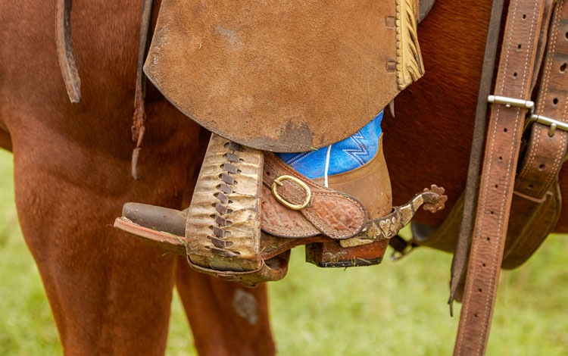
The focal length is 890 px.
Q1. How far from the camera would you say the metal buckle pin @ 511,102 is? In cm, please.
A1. 106.3cm

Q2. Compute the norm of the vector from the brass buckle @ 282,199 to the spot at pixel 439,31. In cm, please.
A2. 29.8cm

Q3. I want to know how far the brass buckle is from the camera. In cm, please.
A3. 102.4cm

